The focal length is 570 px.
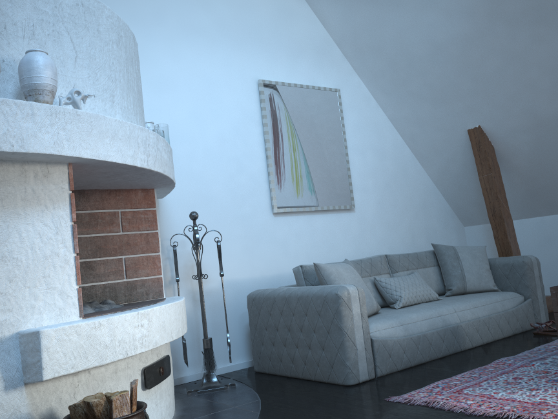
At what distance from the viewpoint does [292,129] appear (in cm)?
518

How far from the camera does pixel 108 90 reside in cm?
303

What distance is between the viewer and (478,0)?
4.59 m

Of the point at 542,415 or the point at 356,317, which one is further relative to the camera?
the point at 356,317

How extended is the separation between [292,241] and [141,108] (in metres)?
2.03

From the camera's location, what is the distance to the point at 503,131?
534 cm

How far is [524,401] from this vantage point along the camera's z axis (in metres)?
2.80

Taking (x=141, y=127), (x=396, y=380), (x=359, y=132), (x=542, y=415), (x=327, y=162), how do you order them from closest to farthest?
1. (x=542, y=415)
2. (x=141, y=127)
3. (x=396, y=380)
4. (x=327, y=162)
5. (x=359, y=132)

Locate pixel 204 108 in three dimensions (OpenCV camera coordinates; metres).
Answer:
(-0.61, -0.83, 4.70)

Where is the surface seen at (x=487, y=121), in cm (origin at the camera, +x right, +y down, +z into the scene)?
(196, -83, 536)

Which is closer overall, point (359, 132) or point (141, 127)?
point (141, 127)

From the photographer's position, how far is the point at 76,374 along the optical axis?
8.35 ft

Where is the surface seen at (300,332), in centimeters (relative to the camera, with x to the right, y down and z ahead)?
(15, 83, 387)

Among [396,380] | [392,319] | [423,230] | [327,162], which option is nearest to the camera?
[396,380]

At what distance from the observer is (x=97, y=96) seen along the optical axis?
9.63 feet

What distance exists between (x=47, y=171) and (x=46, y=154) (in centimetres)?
15

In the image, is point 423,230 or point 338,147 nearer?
point 338,147

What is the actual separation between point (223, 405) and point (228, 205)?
68.3 inches

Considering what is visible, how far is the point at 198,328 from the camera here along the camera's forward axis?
440 centimetres

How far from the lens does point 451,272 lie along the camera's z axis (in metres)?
4.97

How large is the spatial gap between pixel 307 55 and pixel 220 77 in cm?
106

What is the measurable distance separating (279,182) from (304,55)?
52.5 inches

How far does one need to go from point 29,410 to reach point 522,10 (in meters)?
4.31
